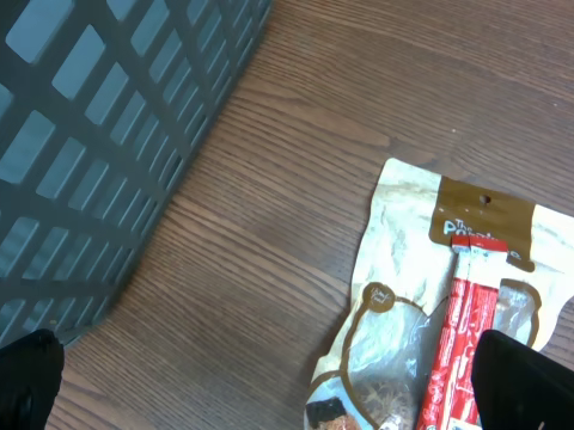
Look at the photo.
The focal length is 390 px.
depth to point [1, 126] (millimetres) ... 112
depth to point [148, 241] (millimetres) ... 309
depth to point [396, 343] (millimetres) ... 269
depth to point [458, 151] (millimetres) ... 316
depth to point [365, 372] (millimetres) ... 264
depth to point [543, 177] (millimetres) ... 308
